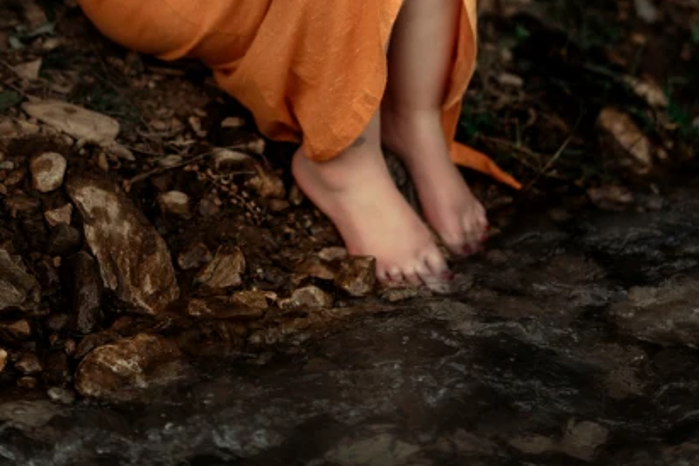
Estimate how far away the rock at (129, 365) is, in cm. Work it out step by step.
Edge pixels: (74, 384), (179, 349)
Physical size ≈ 12.0 cm
Size in the image = √((179 - 74)² + (384 - 349)²) = 111 px
Focal length ≈ 3320 px
Depth = focal length × physical size / size in the image = 3320 × 12.0 / 111 = 358.9 cm
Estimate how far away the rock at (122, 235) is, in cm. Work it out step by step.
Edge pixels: (94, 176), (155, 315)
Physical size ≈ 17.1 cm
Size in the image = √((155 - 94)² + (315 - 176)²) = 152 px
Depth = focal length × physical size / size in the image = 3320 × 17.1 / 152 = 373.5 cm
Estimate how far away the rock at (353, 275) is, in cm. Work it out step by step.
Edge pixels: (334, 282), (377, 282)
Physical size ≈ 5.0 cm
Size in the image = 377 - 334 = 43 px
Depth = focal length × physical size / size in the image = 3320 × 5.0 / 43 = 386.0 cm
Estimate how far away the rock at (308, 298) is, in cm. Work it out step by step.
Edge pixels: (278, 303), (331, 302)
Physical size ≈ 6.0 cm
Size in the image = √((331 - 278)² + (303 - 302)²) = 53 px
Depth = focal length × physical size / size in the image = 3320 × 6.0 / 53 = 375.8 cm
